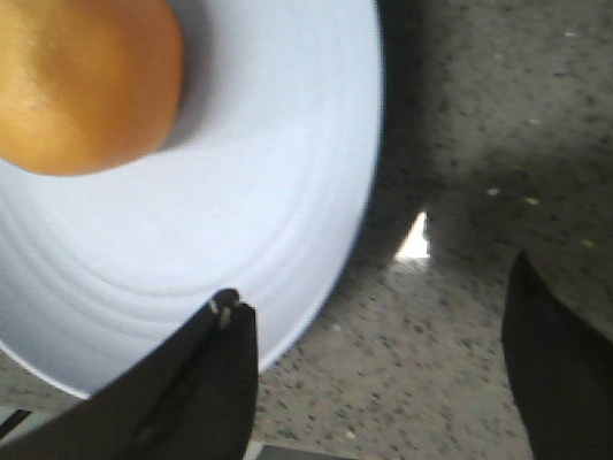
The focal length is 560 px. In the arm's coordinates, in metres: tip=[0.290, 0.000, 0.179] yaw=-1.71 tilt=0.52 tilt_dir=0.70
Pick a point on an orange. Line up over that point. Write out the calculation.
Orange: at (90, 40)
Where the gripper would land: (458, 267)
Offset right in the image ~ -0.090 m
Offset up in the image ~ 0.069 m
Image right, in the arm's axes = (cos(yaw), sin(yaw)) = (cos(-1.71), sin(-1.71)) = (-0.139, -0.990)
Image up, in the arm's axes = (-sin(yaw), cos(yaw)) = (0.990, -0.139)
Move = offset right * image right + offset up * image up = -0.090 * (-0.139, -0.990) + 0.069 * (0.990, -0.139) = (0.081, 0.080) m
Target = tip + move = (0.290, 0.000) + (0.081, 0.080) = (0.371, 0.080) m
Length of the move = sqrt(0.081**2 + 0.080**2) = 0.114 m
Lined up before moving (within 0.02 m)? 0.114 >= 0.02, so no
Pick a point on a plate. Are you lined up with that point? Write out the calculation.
Plate: at (248, 204)
Where the gripper would land: (458, 267)
Offset right in the image ~ -0.073 m
Offset up in the image ~ 0.019 m
Image right, in the arm's axes = (cos(yaw), sin(yaw)) = (cos(-1.71), sin(-1.71)) = (-0.139, -0.990)
Image up, in the arm's axes = (-sin(yaw), cos(yaw)) = (0.990, -0.139)
Move = offset right * image right + offset up * image up = -0.073 * (-0.139, -0.990) + 0.019 * (0.990, -0.139) = (0.029, 0.070) m
Target = tip + move = (0.290, 0.000) + (0.029, 0.070) = (0.319, 0.070) m
Length of the move = sqrt(0.029**2 + 0.070**2) = 0.076 m
Lined up (within 0.02 m)? 0.076 >= 0.02, so no
